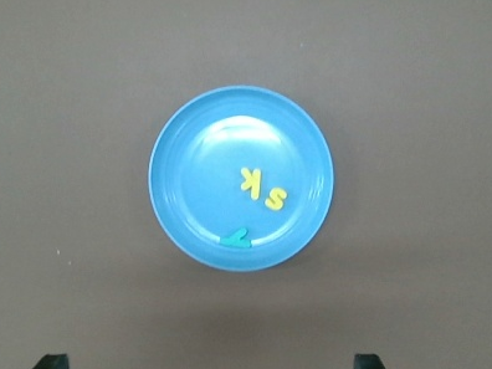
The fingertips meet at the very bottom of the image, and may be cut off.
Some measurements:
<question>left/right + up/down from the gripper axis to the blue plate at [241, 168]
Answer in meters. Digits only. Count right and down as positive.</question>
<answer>0.007, -0.046</answer>
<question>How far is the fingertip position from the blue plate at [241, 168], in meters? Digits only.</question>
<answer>0.373</answer>
